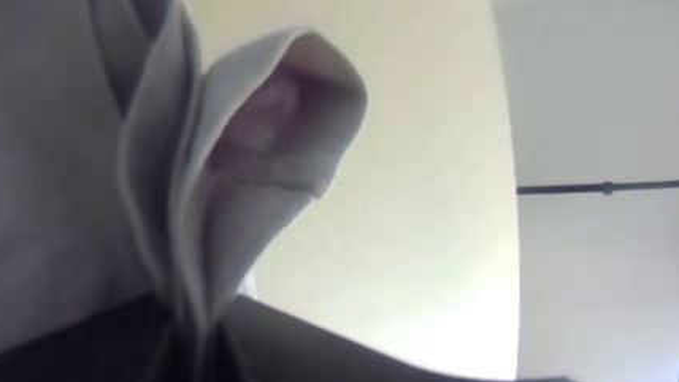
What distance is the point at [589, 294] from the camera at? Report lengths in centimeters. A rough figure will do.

I'd estimate 140 cm.

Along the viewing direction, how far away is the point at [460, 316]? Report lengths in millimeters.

Roughly 474 mm from the viewpoint.

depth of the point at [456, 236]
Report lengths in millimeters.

461 mm from the camera.

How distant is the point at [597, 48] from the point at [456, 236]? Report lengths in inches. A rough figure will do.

Approximately 47 in.

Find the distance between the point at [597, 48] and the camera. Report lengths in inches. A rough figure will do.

54 in from the camera.

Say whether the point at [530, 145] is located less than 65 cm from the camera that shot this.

nope

